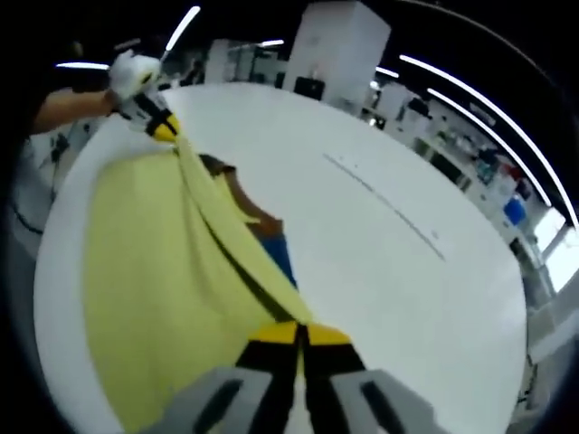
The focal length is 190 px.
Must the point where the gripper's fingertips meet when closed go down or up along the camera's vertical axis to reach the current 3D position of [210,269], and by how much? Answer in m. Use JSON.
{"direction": "up", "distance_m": 0.029}

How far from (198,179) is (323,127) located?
1.432 ft

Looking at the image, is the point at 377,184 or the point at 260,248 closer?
the point at 260,248

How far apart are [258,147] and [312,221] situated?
195mm

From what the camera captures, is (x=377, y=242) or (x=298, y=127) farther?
(x=298, y=127)

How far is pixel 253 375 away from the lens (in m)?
0.057

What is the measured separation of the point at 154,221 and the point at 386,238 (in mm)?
270

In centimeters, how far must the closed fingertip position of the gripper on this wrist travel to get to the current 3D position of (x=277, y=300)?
2.8

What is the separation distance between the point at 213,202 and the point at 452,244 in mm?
391

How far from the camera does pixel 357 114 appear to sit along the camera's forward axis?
223.7 centimetres

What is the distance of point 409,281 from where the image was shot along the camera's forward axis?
0.626 feet

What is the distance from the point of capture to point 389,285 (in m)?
0.182

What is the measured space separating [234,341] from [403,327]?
154mm

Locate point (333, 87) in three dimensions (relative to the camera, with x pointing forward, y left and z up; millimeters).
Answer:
(1987, -489, 1979)

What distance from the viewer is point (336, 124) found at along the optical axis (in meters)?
0.577

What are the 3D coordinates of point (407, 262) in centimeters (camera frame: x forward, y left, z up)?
(21.1, -14.0, -3.8)

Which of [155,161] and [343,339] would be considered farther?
[155,161]

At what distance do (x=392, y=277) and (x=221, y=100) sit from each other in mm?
800

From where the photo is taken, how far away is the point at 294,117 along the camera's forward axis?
0.525 meters

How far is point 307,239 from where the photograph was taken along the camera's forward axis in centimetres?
20.1

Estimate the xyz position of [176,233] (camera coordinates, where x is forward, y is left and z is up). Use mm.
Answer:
(138, 101, 0)

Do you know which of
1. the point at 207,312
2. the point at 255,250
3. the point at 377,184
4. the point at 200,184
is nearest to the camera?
the point at 207,312

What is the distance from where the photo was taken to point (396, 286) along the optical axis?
0.183 meters

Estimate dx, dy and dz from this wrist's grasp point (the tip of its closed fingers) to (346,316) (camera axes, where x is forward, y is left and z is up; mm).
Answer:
(24, -31, -18)

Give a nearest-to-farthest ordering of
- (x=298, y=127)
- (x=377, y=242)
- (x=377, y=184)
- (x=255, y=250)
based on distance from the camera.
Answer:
(x=255, y=250)
(x=377, y=242)
(x=377, y=184)
(x=298, y=127)

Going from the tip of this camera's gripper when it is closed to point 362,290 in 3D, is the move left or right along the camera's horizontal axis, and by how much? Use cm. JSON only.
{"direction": "right", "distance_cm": 5.2}

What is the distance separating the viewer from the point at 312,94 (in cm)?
197.9
